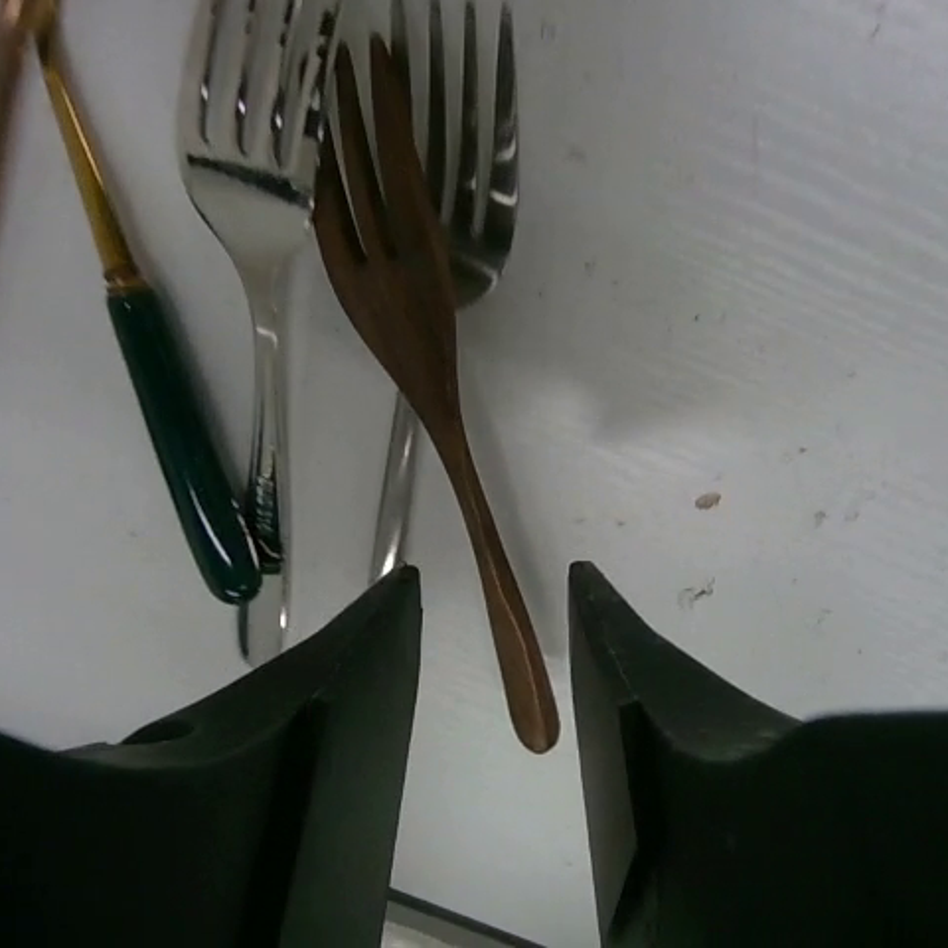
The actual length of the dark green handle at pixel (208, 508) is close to 80 mm.
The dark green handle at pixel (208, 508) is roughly 12 mm across.
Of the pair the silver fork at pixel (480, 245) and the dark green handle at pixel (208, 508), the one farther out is the dark green handle.
